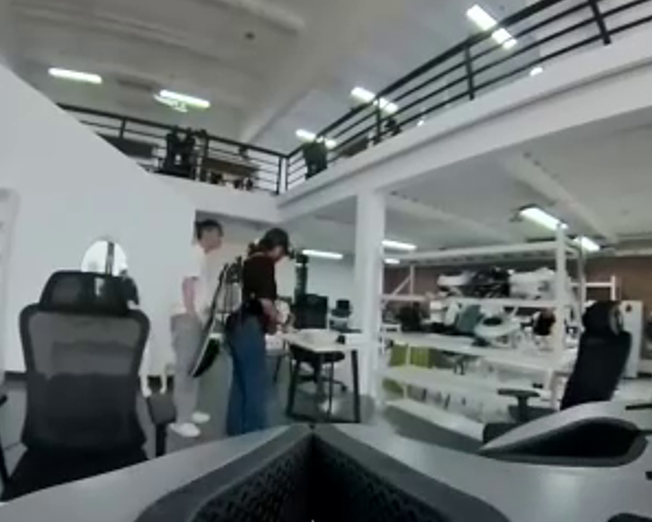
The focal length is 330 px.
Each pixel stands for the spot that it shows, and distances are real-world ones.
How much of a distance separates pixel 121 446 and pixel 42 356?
1.534 feet

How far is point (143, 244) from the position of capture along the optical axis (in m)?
3.253

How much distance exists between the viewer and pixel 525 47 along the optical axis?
2.441 m

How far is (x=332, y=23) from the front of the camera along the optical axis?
189.59 inches

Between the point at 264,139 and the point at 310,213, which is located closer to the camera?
the point at 310,213

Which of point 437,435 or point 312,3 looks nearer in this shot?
point 437,435

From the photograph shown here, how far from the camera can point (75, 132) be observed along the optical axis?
2766mm

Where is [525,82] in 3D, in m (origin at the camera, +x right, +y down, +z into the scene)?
(1.563, -1.383, 2.217)

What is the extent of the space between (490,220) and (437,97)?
2.562m

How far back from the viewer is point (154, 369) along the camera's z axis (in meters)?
3.171

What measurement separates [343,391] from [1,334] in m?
3.600

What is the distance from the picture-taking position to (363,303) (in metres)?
3.654

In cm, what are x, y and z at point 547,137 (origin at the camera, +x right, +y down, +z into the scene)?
(171.0, -94.9, 224.0)

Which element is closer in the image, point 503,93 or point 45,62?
point 503,93

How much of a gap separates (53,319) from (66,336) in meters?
0.085

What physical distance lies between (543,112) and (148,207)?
379.5cm

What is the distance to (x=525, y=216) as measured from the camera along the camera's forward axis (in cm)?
393.5

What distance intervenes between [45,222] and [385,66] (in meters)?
6.132

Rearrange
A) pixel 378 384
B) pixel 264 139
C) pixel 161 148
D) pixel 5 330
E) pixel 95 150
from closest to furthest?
pixel 5 330 < pixel 95 150 < pixel 378 384 < pixel 161 148 < pixel 264 139

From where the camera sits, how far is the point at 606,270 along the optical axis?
567.0cm

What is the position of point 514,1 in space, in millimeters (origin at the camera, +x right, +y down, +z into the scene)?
(3077, -4149, 4176)

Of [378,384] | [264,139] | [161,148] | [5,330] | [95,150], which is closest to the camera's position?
[5,330]

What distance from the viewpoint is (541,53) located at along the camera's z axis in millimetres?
2422
